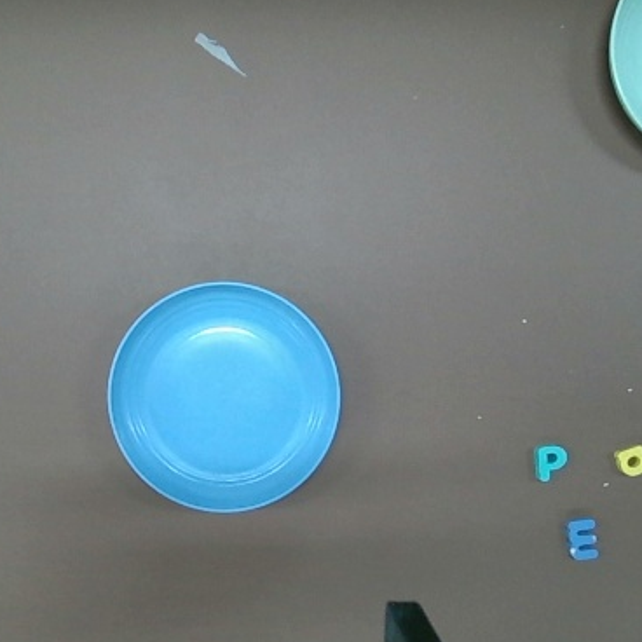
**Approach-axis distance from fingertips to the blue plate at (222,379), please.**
Estimated 43.0 cm.

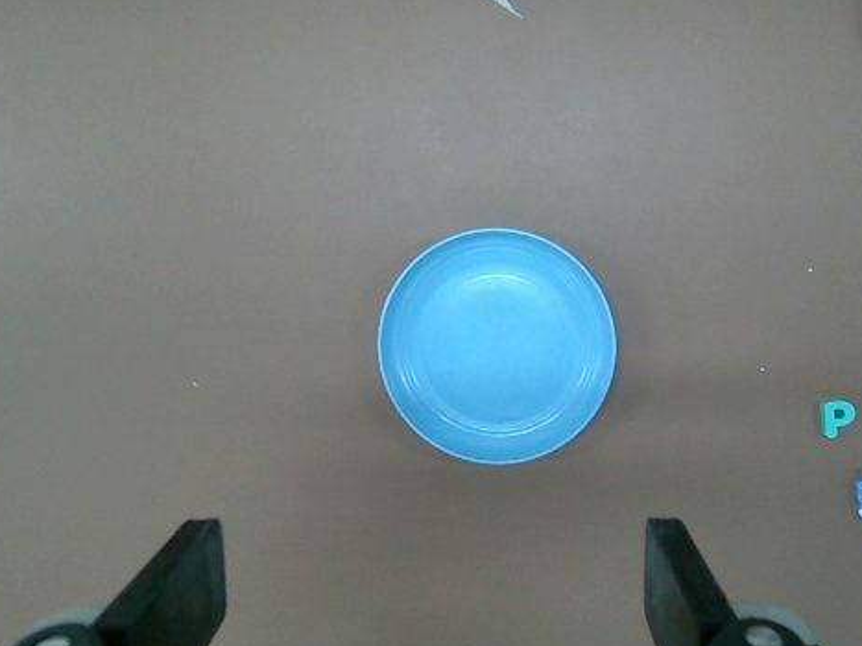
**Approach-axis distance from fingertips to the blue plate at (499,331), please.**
Estimated 44.5 cm.

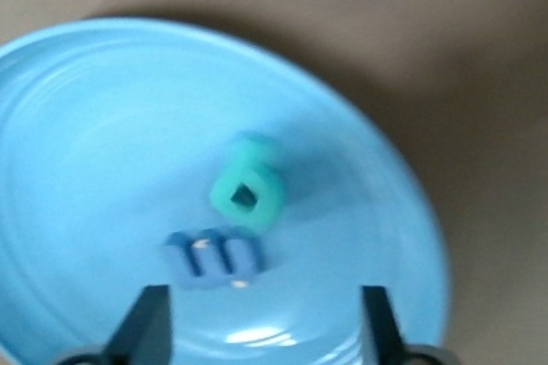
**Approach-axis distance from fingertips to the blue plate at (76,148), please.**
Estimated 5.0 cm.

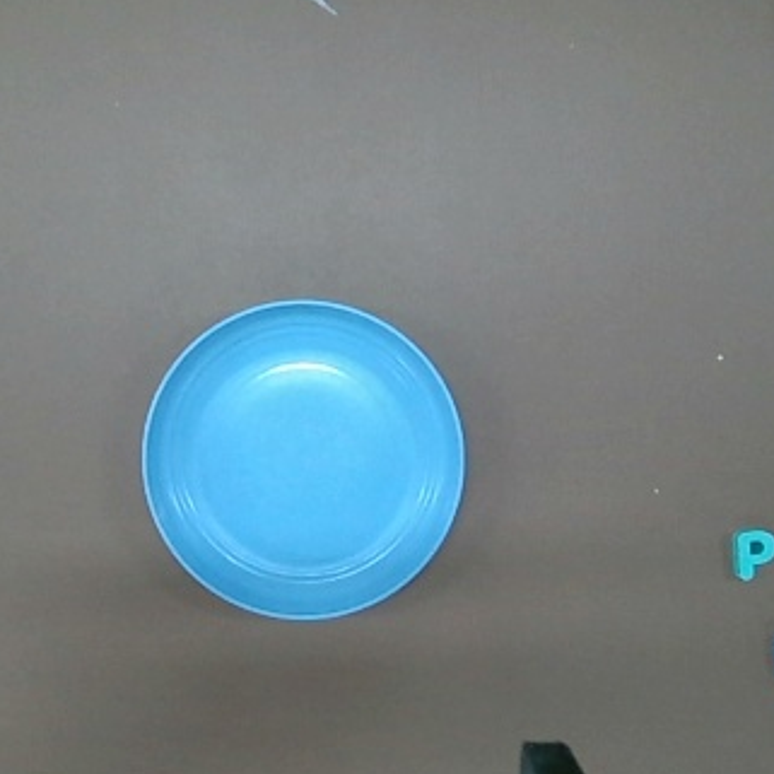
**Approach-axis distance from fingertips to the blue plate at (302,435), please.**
Estimated 42.8 cm.

